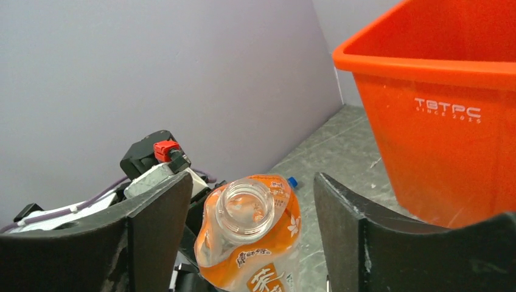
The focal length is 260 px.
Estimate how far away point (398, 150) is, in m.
0.456
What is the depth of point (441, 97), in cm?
31.0
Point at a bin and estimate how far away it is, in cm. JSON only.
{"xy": [418, 36], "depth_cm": 47.6}
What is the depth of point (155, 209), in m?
0.101
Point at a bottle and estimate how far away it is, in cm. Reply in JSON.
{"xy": [246, 247], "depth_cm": 14.1}
